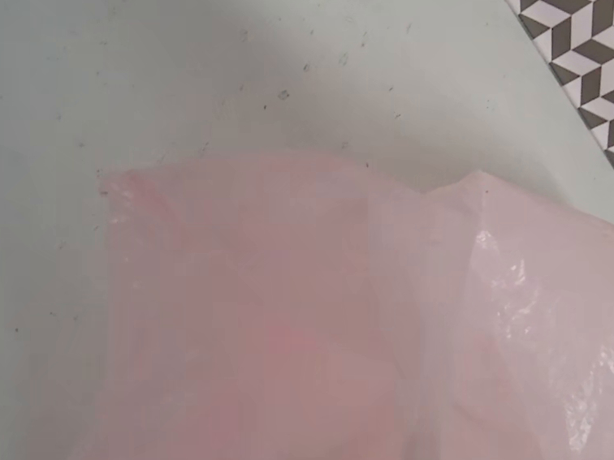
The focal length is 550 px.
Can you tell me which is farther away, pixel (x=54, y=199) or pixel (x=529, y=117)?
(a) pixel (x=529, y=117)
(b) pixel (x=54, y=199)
(a)
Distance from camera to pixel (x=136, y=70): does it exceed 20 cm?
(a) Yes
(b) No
(a)
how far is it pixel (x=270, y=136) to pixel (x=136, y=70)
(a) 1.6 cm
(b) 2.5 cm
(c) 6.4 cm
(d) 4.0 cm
(c)
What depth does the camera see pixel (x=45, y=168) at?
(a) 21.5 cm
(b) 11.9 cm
(a)
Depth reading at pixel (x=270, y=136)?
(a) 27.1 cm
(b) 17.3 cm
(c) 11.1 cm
(a)
